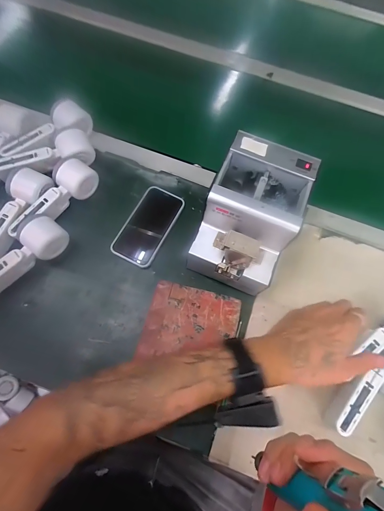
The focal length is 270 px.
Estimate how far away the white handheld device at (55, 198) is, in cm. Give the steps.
Opposite edges: (80, 160), (15, 238)
True size parallel to the image plane ≈ 17.0 cm
Size in pixels = √((80 − 15)² + (238 − 160)²) = 102 px
Depth = focal length × true size / size in pixels = 270 × 17.0 / 102 = 45.0 cm
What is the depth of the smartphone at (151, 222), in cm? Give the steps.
Opposite edges: (167, 191), (127, 261)
True size parallel to the image plane ≈ 14.0 cm
Size in pixels = √((167 − 127)² + (261 − 191)²) = 81 px
Depth = focal length × true size / size in pixels = 270 × 14.0 / 81 = 46.7 cm
